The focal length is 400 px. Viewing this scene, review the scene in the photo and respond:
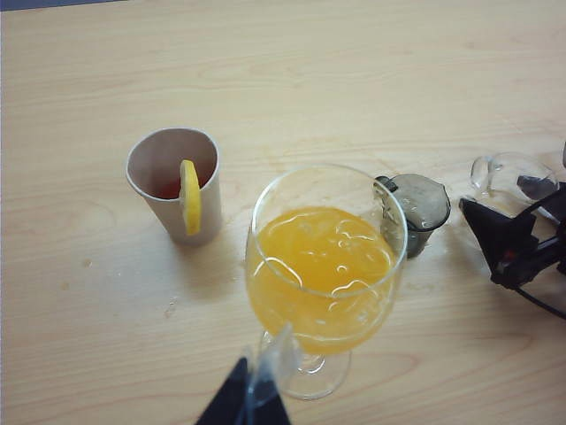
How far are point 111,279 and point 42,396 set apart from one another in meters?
0.10

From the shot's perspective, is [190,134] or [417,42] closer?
[190,134]

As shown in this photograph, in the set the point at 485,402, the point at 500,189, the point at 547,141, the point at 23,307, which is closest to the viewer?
the point at 485,402

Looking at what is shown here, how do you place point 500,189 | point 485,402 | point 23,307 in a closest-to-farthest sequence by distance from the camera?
point 485,402 < point 23,307 < point 500,189

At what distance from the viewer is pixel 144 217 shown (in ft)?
1.30

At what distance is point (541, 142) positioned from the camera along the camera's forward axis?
0.46 m

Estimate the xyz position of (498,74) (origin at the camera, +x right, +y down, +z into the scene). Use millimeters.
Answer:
(270, -180, 525)

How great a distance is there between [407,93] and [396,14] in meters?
0.17

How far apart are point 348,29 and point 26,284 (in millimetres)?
500

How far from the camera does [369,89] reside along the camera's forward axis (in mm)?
504

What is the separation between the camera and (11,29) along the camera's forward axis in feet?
1.81

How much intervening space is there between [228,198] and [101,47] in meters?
0.30

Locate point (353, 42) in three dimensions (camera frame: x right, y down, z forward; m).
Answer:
(0.086, -0.235, 0.555)

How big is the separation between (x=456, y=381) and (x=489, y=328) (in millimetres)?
57

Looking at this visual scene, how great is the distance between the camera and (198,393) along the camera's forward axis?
312 millimetres

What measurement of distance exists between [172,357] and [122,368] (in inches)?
1.54

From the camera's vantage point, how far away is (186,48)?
540mm

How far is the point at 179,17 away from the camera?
576 millimetres

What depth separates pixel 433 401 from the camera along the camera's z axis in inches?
12.31

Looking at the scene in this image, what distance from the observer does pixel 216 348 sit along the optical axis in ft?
1.08

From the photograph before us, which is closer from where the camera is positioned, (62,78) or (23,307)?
(23,307)

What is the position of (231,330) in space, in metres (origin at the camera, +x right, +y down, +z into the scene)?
(-0.050, 0.098, 0.338)

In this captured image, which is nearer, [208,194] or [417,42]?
[208,194]
